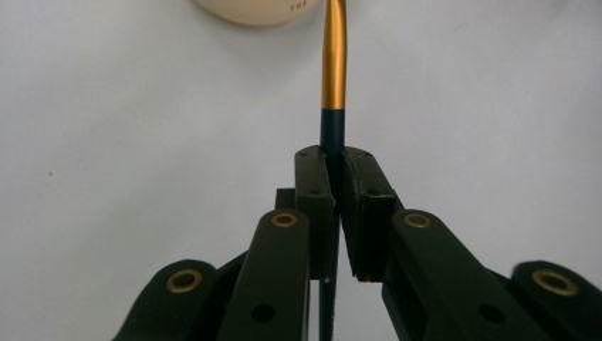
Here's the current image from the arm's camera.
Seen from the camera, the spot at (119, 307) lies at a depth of 5.9in.
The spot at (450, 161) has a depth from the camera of 8.0in.
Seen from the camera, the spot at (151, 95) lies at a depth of 7.1in.
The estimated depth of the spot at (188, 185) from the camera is 6.7in.
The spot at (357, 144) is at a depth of 7.7in.
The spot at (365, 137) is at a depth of 7.7in.
